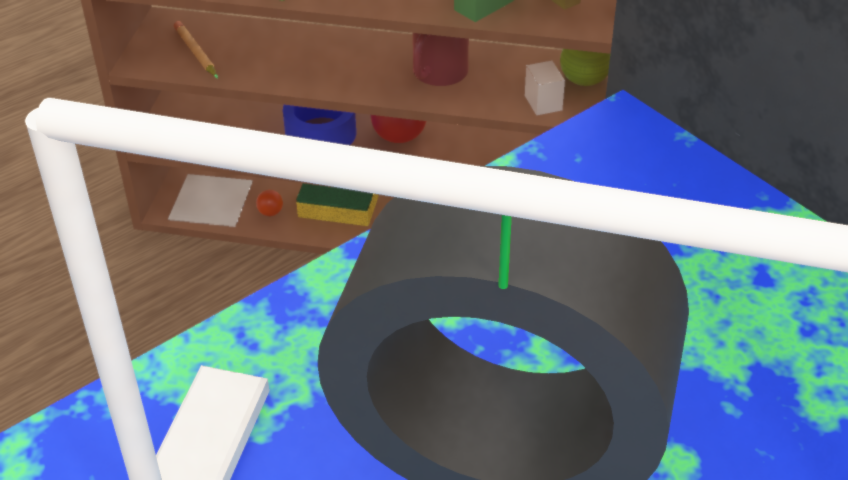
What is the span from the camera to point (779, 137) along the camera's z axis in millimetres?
613

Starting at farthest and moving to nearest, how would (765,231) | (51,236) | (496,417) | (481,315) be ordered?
(51,236) > (496,417) > (481,315) > (765,231)

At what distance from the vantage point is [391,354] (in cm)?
40.7

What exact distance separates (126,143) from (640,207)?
0.14 m

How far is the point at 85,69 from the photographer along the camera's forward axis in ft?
7.43

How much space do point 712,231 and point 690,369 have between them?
0.25 m

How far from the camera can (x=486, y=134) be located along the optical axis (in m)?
1.88

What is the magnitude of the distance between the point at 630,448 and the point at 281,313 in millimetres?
237

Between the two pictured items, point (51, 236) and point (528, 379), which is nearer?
point (528, 379)

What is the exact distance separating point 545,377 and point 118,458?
19.0 cm

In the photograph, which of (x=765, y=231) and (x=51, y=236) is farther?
(x=51, y=236)

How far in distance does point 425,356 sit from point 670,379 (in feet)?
0.30

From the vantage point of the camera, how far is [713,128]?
647mm

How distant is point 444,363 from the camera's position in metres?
0.43

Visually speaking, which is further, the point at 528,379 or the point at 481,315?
the point at 528,379

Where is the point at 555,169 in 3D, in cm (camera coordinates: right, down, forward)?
(6.7, -3.6, 64.3)

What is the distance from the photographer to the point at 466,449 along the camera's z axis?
413 mm

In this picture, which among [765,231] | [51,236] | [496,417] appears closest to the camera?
[765,231]

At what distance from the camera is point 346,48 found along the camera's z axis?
1796mm

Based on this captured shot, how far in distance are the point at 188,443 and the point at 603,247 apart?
0.724 ft

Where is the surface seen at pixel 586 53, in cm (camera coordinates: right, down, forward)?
(21.6, -24.8, 168.0)

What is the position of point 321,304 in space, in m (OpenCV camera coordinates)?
(-0.047, 0.029, 0.577)

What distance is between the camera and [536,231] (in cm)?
35.6
